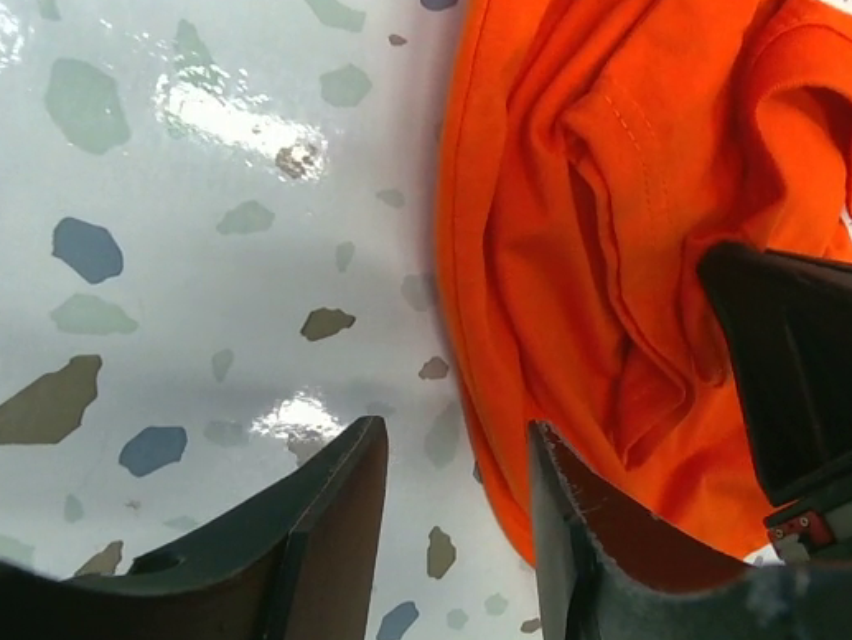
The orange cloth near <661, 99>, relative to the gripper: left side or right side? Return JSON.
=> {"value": "right"}
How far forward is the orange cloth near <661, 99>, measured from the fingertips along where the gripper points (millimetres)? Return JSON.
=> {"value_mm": 80}
